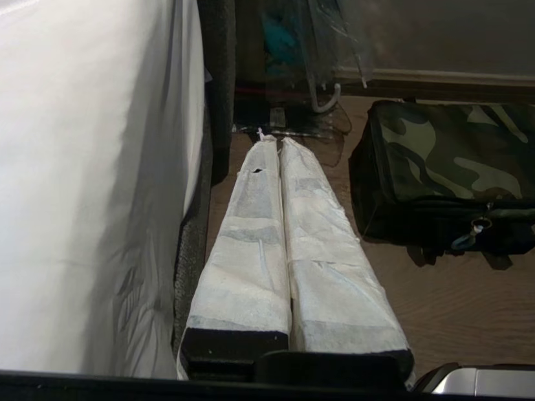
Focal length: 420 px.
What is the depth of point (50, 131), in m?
0.230
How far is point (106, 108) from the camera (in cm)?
25.3
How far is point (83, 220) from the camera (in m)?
0.217
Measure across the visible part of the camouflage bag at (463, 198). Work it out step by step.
Real size ≈ 26.3 cm
Edge pixels: (462, 250), (466, 104)
Size in pixels = √((466 − 462)² + (250 − 104)²) = 146 px
